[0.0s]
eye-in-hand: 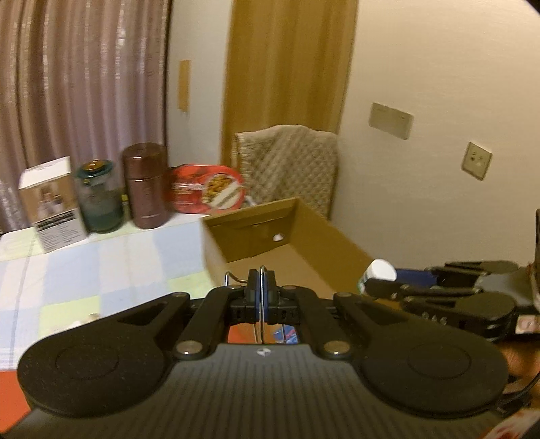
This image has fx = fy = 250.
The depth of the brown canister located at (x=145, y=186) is 21.2 in.
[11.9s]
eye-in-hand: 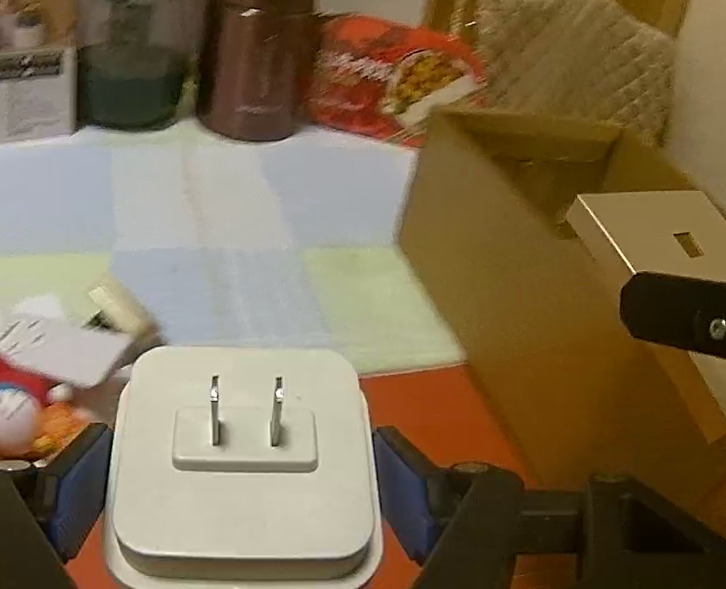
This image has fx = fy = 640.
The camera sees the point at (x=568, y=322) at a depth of 13.5 in.
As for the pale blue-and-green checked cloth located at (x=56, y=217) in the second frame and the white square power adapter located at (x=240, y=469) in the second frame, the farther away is the pale blue-and-green checked cloth.
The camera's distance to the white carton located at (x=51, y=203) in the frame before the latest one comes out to 16.3 in.
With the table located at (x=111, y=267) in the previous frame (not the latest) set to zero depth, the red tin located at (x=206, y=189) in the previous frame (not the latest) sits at 7.0 in.
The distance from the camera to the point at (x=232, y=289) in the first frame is 4.2 in.
